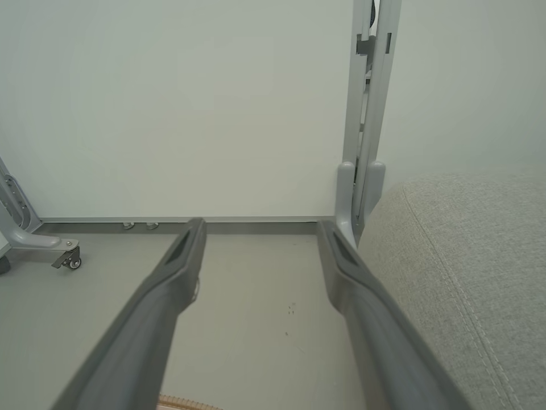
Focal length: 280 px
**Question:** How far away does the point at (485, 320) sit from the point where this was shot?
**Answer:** 21.5 cm

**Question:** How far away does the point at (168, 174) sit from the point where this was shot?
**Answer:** 75.6 cm

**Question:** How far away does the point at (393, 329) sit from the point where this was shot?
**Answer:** 6.5 cm

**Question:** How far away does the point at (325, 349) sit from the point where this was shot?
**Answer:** 55.0 cm

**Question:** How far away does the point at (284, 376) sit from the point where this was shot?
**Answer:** 50.7 cm

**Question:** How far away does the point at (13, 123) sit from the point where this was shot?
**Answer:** 70.2 cm

